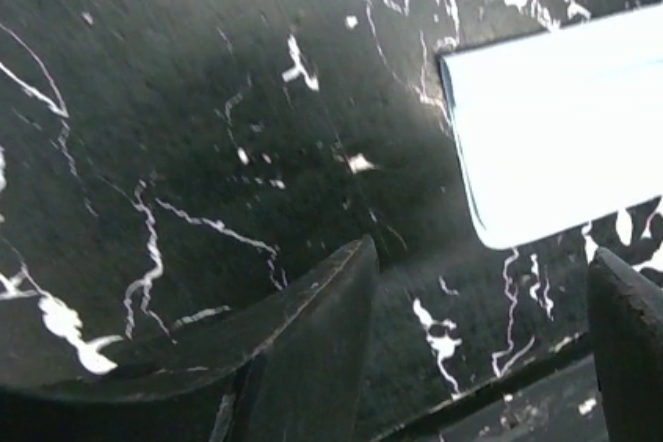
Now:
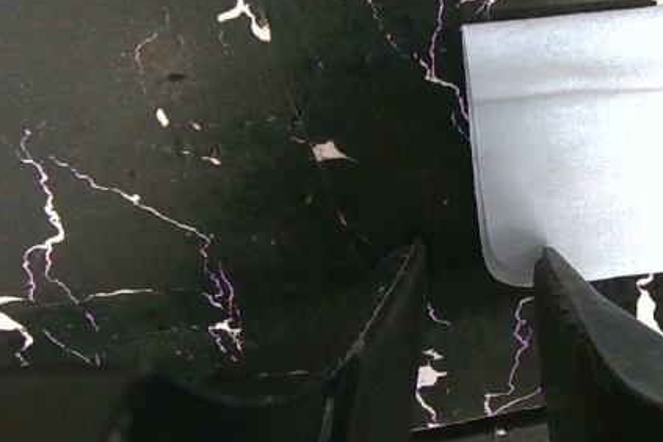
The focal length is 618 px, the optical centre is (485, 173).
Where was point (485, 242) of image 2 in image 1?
[475, 216]
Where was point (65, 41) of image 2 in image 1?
[177, 108]
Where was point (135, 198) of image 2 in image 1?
[220, 225]
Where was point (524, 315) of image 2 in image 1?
[510, 274]
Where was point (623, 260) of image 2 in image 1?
[569, 214]
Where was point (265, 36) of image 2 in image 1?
[315, 86]
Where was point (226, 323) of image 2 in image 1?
hidden
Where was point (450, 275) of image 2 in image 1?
[453, 249]
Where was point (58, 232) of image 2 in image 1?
[157, 266]
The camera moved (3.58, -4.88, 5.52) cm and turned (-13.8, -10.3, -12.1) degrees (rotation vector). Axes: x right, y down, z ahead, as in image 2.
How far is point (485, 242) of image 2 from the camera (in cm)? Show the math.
Match in image 1: (475, 216)
Lens distortion: small
Corrected for the turn = (475, 216) rotated by (13.8, 10.3, 12.1) degrees = (594, 75)
Disparity in y = 75 − 242 = -167 px
Pixels from centre = 75 − 173 = -98 px
Depth = (focal length × move down − pixels from centre × move ahead) ÷ disparity = (618 × (-4.88) − (-98) × 5.52) ÷ (-167) = (-3015.84 − (-540.96)) ÷ (-167) = -2474.88 ÷ (-167) = 14.8 cm
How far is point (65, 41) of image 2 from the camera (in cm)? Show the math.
Match in image 1: (177, 108)
Lens distortion: too large to triangulate
Depth by eye ≈ 11.7 cm
